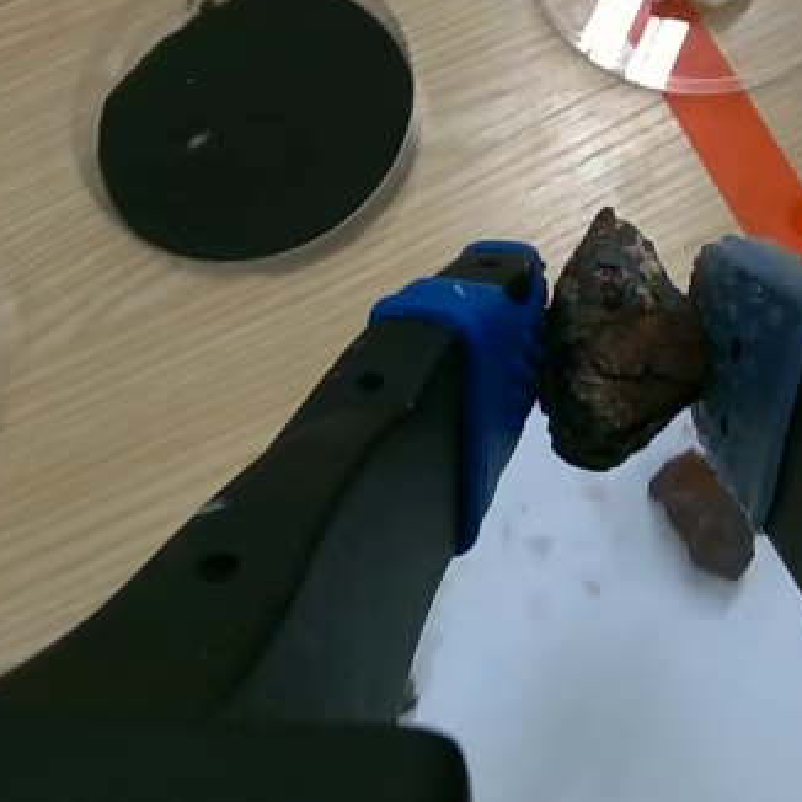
If this image were split down the middle into two tiles, which tile would hold the dark brown mineral chunk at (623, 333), left or right?
Answer: right
If the image were flipped top to bottom before planning, on which side, left or right, would the dark brown mineral chunk appear?
Answer: right
